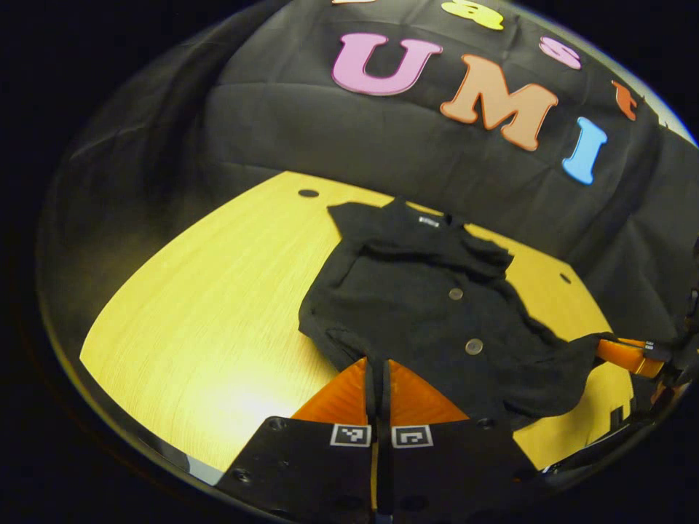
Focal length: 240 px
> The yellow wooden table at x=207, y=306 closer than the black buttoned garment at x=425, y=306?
yes
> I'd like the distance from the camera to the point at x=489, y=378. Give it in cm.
19.7 cm from the camera.
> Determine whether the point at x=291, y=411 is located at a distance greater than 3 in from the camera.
yes
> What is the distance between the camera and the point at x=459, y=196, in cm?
The camera is 63.7 cm from the point at x=459, y=196.
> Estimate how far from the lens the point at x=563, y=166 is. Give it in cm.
44.6 cm from the camera.
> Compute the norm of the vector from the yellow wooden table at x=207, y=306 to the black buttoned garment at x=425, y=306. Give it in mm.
roughly 268 mm
